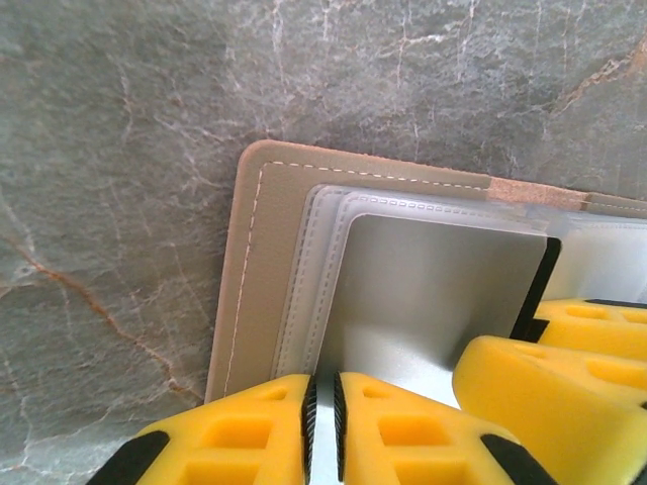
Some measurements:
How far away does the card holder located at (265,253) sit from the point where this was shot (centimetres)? 8.2 centimeters.
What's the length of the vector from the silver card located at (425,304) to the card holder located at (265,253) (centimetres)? 4.2 centimeters.
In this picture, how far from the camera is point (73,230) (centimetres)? 6.8 centimeters.
